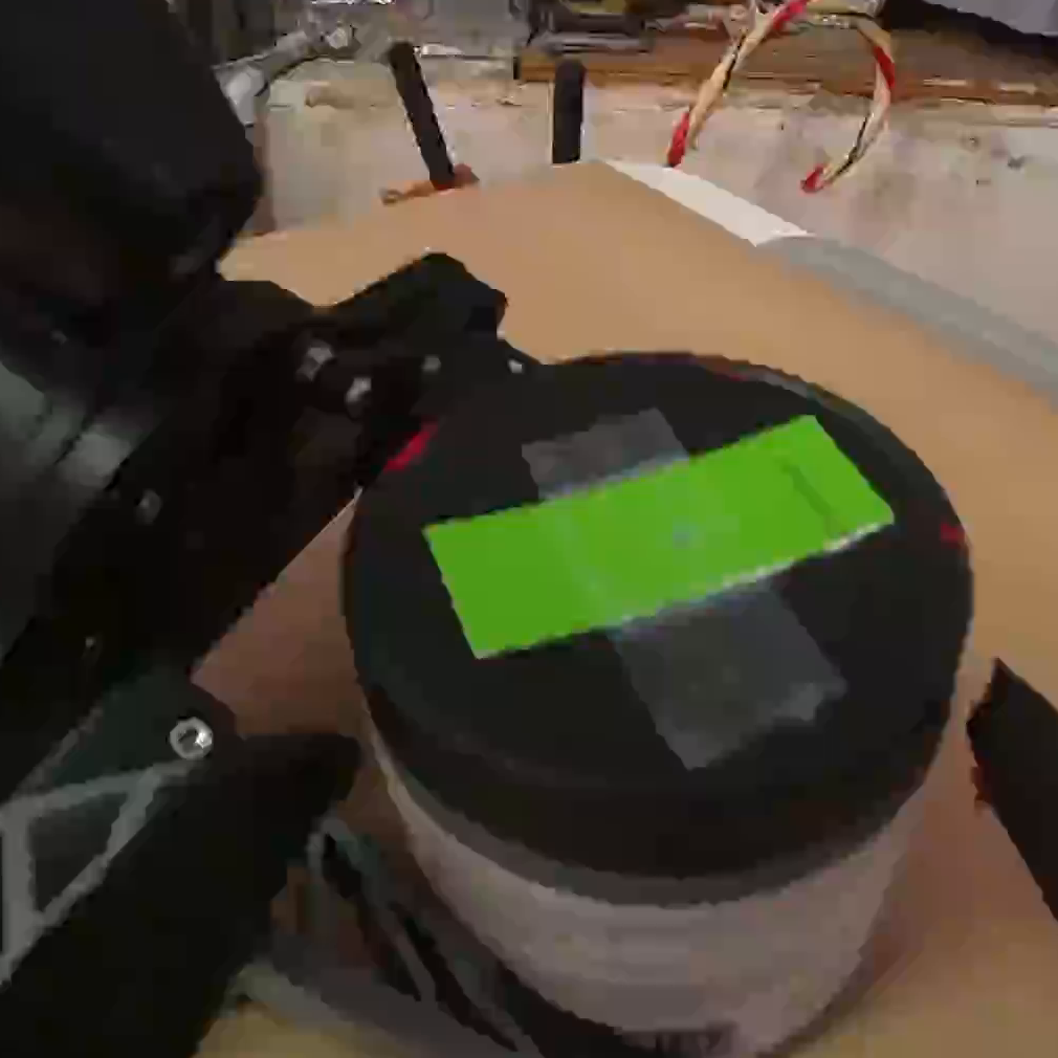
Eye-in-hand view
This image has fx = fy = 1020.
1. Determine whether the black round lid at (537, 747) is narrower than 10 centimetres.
yes
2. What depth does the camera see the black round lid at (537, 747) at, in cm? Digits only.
9.8
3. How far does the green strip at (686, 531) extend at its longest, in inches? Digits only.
2.0
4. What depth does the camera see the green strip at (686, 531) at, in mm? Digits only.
118
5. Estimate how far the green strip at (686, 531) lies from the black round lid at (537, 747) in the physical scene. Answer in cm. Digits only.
3.2
